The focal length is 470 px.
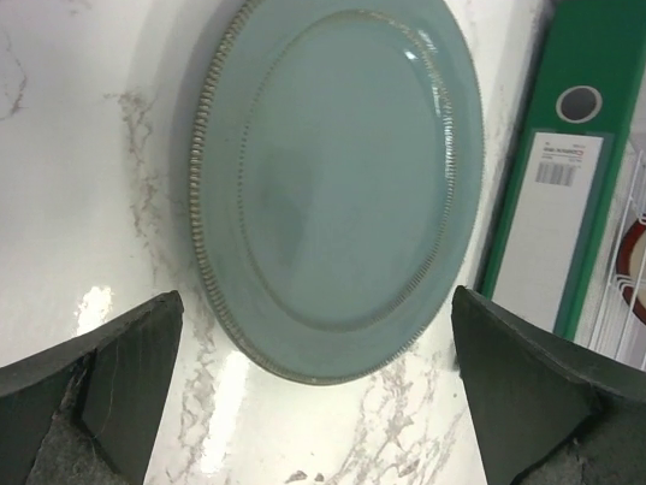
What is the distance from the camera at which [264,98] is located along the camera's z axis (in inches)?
8.17

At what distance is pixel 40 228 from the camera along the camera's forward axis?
16.2cm

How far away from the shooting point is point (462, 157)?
0.315 meters

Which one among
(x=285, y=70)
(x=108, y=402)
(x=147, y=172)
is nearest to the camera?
(x=108, y=402)

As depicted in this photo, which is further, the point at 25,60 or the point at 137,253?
the point at 137,253

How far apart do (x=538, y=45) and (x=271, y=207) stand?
0.307 meters

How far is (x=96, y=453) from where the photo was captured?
94 mm

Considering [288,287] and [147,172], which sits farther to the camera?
[288,287]

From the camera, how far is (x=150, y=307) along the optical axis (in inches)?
5.01

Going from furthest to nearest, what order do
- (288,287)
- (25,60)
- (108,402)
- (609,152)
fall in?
1. (609,152)
2. (288,287)
3. (25,60)
4. (108,402)

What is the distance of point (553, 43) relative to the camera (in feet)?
1.238

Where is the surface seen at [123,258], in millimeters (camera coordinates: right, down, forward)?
(-78, 6, 184)

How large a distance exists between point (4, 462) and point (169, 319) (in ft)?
0.234

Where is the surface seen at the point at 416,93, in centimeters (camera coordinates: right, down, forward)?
(5.8, -9.2, 29.0)

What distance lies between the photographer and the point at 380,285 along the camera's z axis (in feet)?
0.948

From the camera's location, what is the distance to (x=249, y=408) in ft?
0.793

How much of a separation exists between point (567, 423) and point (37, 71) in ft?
0.582

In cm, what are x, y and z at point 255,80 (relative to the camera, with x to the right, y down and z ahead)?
(-2.8, -6.7, 19.4)

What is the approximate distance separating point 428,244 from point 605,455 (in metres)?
0.246

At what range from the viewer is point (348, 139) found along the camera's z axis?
258mm

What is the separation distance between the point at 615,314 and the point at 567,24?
514mm

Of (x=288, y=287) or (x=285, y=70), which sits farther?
(x=288, y=287)

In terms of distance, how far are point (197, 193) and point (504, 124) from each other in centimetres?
28.8
